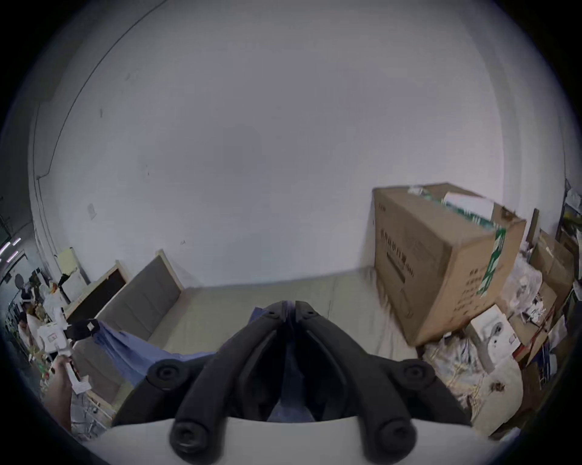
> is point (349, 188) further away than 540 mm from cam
Yes.
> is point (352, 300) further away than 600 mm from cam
Yes.
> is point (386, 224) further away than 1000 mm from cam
No.
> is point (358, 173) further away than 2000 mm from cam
No.
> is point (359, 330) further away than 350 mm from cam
Yes.
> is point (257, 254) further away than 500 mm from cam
Yes.
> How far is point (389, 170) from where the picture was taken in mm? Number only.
783
